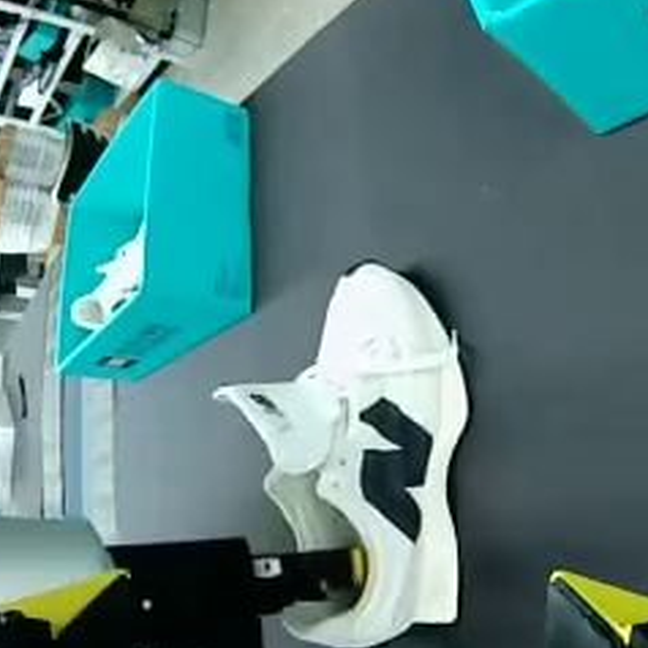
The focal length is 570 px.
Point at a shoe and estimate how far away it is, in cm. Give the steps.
Location: (363, 431)
Endpoints: (324, 331), (413, 625)
Apparent size = sqrt((413 - 324)^2 + (625 - 331)^2) = 307 px
Real size ≈ 23.0 cm
Distance from the camera = focal length * real size / apparent size = 570 * 23.0 / 307 = 42.7 cm
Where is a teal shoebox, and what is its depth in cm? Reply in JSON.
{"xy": [170, 181], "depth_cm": 60.3}
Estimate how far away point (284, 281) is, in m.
0.607
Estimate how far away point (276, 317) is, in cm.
61.0
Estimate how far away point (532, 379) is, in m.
0.377
